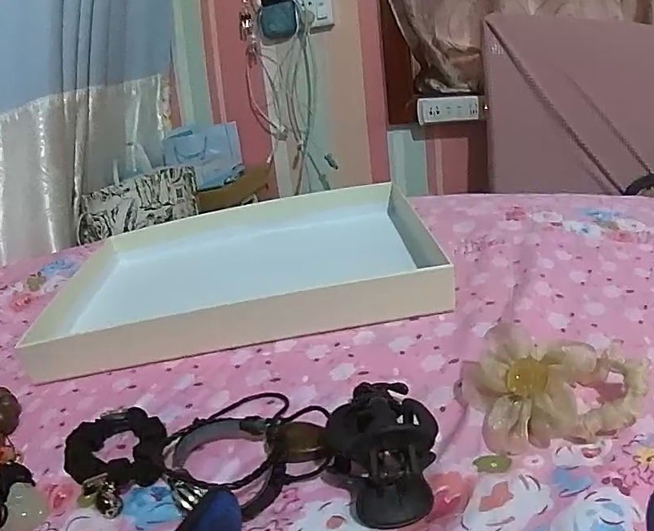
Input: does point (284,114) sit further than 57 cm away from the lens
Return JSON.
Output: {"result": true}
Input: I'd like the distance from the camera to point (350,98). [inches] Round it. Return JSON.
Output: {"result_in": 45}
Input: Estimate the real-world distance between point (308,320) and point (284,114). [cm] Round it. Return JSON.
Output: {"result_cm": 97}
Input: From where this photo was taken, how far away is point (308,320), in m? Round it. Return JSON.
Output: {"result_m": 0.32}
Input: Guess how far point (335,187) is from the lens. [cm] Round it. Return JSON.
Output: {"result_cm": 123}
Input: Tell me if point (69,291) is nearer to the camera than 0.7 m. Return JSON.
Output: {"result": true}
